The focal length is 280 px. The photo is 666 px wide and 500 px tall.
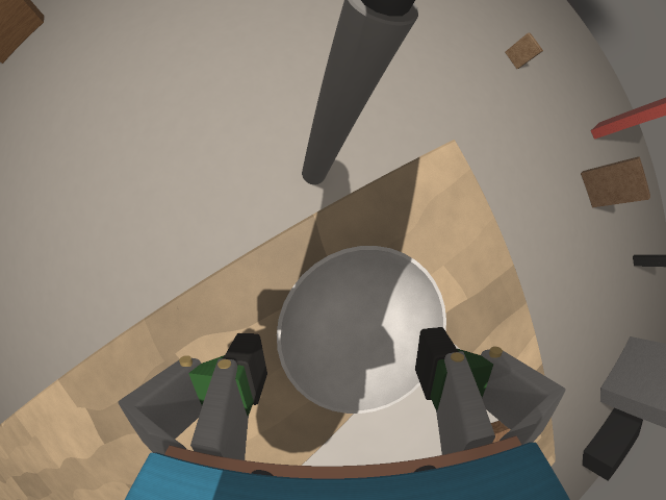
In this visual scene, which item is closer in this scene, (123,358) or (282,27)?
(123,358)

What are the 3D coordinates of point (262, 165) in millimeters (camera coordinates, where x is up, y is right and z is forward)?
(312, -258, 967)

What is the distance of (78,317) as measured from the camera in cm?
81.7

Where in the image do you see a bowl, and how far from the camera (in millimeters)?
(358, 328), 234 millimeters

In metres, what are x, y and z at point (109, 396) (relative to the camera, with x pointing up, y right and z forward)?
(-0.152, -0.232, 0.194)

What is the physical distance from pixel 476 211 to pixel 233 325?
0.26m

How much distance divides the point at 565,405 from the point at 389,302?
7.265ft

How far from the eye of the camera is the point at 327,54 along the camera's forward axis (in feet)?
3.32

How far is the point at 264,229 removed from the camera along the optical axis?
0.97 metres

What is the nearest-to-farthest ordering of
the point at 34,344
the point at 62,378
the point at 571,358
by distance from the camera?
the point at 62,378
the point at 34,344
the point at 571,358

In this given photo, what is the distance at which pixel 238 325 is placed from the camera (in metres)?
0.22

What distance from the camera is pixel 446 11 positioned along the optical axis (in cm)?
114.1

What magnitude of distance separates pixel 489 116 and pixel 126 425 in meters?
1.65

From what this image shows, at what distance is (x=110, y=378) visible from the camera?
7.71 inches

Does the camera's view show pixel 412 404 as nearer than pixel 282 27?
Yes

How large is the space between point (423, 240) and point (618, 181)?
189.8 centimetres

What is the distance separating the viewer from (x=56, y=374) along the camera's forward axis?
77.0cm

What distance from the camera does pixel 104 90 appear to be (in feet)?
2.74
